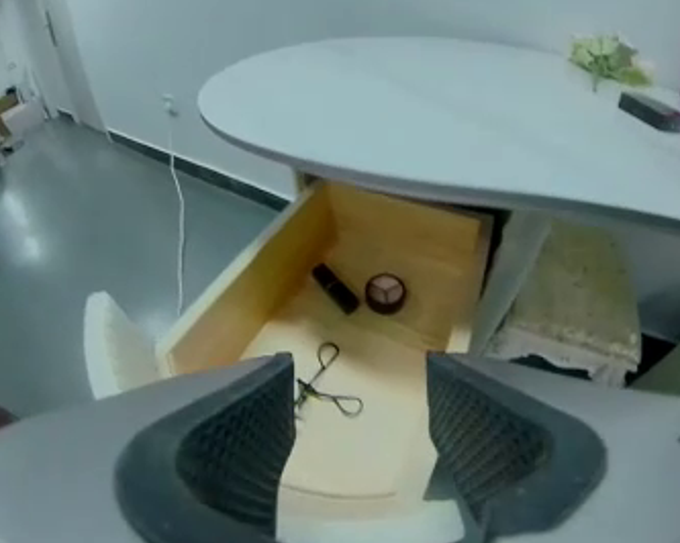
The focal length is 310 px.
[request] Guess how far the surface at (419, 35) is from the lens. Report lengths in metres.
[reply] Its depth is about 0.545m.
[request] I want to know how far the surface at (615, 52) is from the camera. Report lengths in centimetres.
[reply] The camera is 30.4cm from the surface at (615, 52).
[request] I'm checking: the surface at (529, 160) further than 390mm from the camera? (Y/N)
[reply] N
